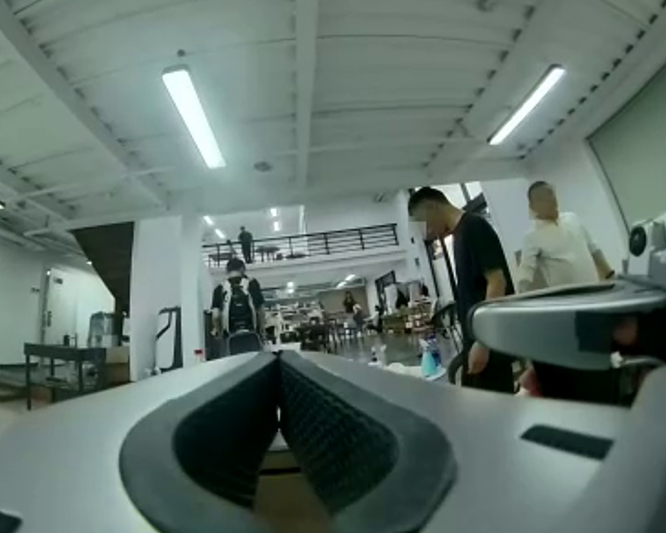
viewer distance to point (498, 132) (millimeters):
2559
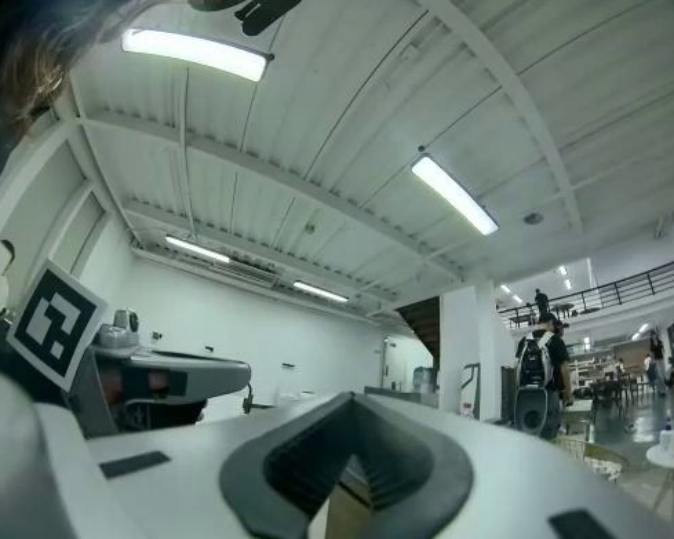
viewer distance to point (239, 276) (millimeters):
4128
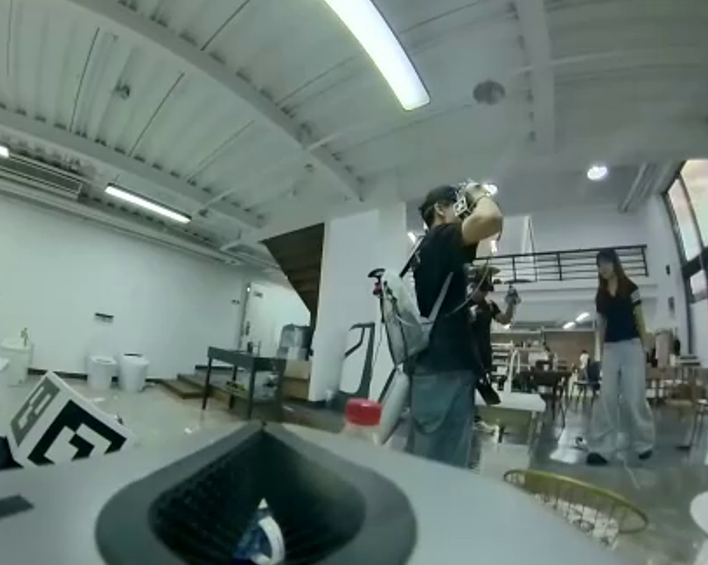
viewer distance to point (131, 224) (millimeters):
2982
